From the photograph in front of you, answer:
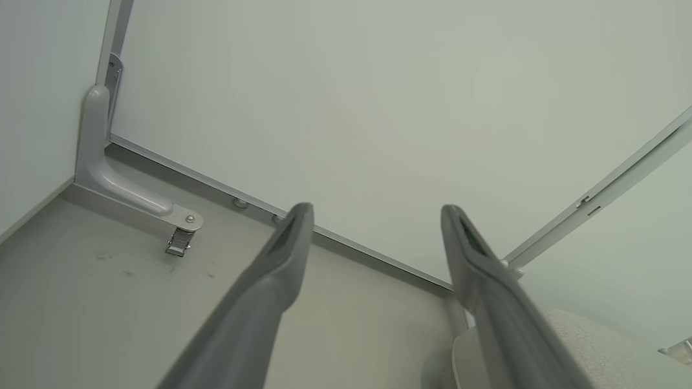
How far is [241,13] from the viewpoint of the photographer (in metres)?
0.494

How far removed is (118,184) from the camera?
1.751 ft

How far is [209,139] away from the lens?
2.042ft

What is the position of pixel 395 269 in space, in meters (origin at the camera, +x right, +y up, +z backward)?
(0.150, -0.222, -0.928)

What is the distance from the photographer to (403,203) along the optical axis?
27.99 inches

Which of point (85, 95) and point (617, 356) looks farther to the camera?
point (617, 356)

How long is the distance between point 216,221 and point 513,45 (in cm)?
67.9

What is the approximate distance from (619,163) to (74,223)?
1.084 m

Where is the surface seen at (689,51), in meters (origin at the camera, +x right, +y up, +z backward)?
(0.624, 0.263, -0.498)

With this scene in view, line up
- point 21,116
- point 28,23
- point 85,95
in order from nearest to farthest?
point 28,23, point 21,116, point 85,95

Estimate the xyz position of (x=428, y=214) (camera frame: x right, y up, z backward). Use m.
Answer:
(0.196, -0.047, -0.729)

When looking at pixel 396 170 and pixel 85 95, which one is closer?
pixel 85 95

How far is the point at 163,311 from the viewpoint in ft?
1.730

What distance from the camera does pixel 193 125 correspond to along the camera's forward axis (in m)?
0.607

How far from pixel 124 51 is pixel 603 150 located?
3.059ft

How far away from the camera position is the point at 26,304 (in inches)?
17.23

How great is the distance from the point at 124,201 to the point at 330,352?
0.465 meters

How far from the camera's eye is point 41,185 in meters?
0.441

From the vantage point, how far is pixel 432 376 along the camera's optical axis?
714mm

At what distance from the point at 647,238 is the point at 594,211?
0.215 m

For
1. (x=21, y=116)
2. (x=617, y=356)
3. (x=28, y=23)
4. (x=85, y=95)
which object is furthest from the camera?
(x=617, y=356)

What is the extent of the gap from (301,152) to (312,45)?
201 mm

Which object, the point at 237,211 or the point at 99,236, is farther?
the point at 237,211
